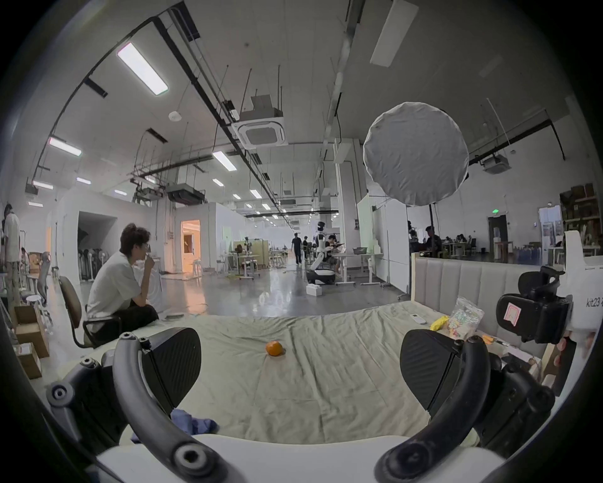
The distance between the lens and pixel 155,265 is 2.12m.
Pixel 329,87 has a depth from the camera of 3.65m.
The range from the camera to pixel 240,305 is 2.93m.
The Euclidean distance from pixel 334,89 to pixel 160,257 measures 8.03m.
